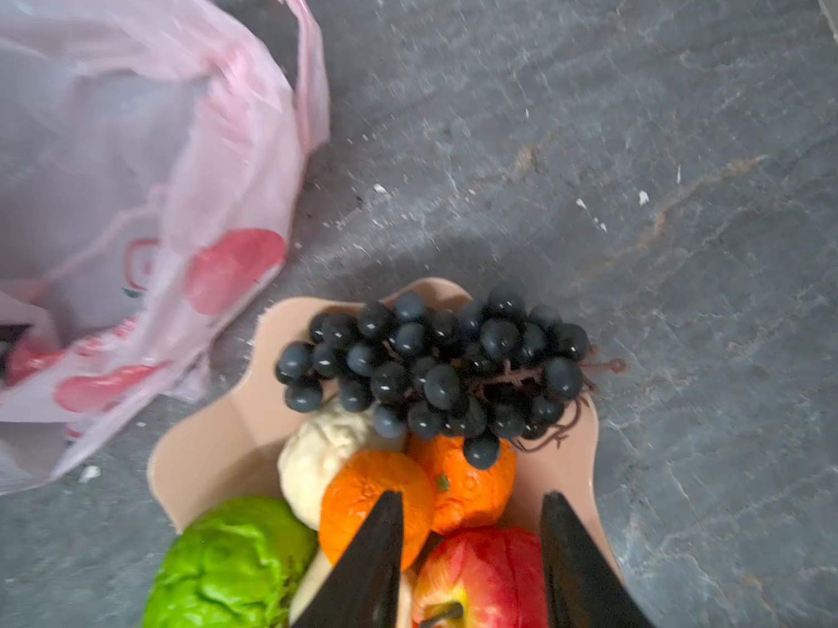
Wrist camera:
The plastic bag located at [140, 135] sideways from the fingers: how far (millimeters)? A rough figure will do.
left: 288 mm

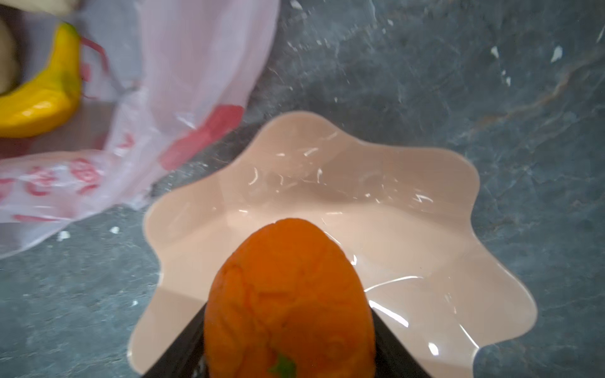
The yellow banana sideways from the fingers: how far (millimeters)? A rough figure will do.
left: 193 mm

